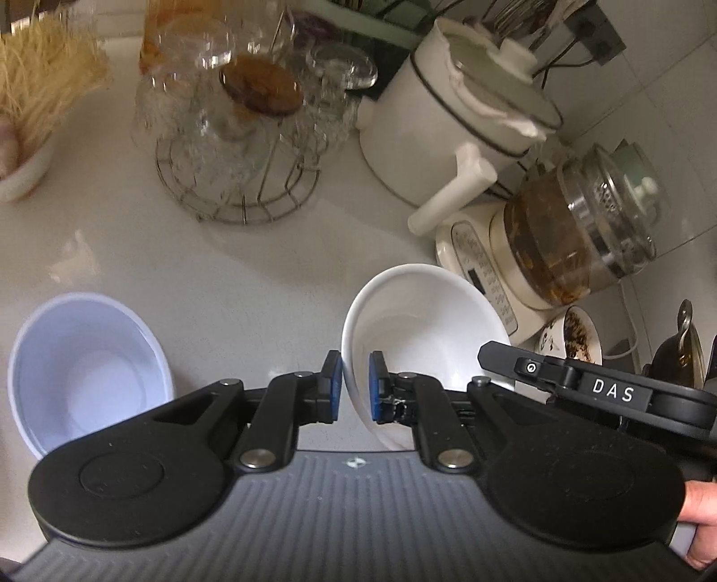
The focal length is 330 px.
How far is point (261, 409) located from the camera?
0.259ft

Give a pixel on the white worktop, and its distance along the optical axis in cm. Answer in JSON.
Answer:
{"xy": [179, 250], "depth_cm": 24.9}

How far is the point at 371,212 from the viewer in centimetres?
36.0

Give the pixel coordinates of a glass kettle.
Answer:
[578,233]

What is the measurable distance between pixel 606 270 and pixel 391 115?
290mm

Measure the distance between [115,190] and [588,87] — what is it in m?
0.906

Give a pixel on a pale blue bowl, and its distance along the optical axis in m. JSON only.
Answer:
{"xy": [90, 372], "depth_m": 0.181}

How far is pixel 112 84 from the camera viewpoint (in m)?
0.261

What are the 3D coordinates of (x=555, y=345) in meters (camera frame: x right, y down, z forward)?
(0.242, 0.080, 0.357)

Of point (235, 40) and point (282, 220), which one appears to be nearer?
point (235, 40)

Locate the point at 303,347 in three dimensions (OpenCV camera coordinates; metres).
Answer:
(-0.045, 0.054, 0.270)

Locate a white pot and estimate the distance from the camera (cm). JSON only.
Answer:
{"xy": [462, 130], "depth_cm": 27.9}

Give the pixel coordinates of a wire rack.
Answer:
(238, 192)

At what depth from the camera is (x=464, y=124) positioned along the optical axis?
27.5cm

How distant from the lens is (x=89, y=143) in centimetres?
23.2

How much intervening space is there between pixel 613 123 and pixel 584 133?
10.2cm

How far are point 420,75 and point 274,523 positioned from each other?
1.127 ft

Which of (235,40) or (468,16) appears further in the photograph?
(468,16)

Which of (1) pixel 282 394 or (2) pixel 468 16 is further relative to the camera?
(2) pixel 468 16

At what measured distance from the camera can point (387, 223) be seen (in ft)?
1.195

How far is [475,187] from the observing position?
274 mm

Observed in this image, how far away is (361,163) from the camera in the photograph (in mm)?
382
